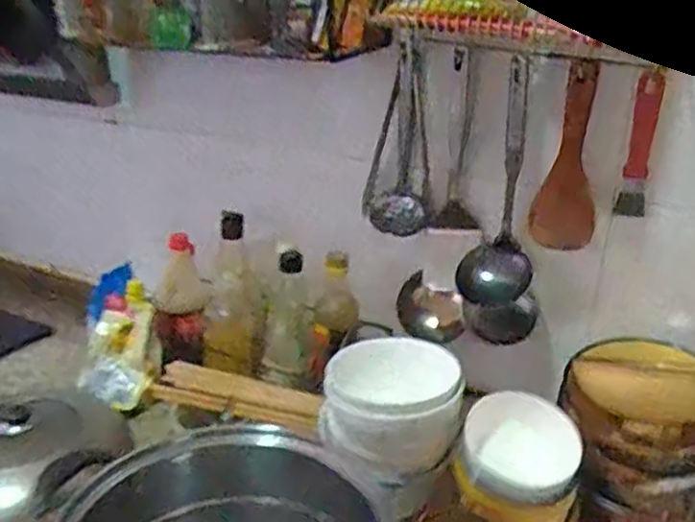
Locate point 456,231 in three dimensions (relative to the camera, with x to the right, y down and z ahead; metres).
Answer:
(0.142, -0.038, 0.924)

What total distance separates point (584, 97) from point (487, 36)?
0.430ft

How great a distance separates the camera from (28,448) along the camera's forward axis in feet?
3.174

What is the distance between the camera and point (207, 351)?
106.1 centimetres

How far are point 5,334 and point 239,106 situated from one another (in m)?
0.620

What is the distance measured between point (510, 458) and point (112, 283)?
67.0cm

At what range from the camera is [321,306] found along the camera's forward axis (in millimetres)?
1000

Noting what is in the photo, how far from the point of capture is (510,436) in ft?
2.448

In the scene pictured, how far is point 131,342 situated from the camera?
1.036 meters

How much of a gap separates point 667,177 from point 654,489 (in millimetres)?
348

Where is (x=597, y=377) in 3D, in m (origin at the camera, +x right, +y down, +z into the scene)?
(0.276, 0.129, 0.781)

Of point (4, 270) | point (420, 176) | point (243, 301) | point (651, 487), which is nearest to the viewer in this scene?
point (651, 487)

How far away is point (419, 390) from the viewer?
2.541ft

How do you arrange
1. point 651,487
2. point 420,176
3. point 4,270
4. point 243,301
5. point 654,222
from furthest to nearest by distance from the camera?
point 4,270
point 243,301
point 420,176
point 654,222
point 651,487

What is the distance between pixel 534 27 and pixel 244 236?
52.2 cm

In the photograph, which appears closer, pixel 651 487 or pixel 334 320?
pixel 651 487

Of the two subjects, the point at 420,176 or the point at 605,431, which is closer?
the point at 605,431

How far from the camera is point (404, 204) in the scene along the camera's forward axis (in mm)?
929

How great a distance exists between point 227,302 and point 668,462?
2.021ft

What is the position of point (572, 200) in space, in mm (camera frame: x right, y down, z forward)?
(269, -73, 845)

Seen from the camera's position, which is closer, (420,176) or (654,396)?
(654,396)

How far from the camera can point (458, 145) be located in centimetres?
90.1

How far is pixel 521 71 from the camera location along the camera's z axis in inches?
32.21
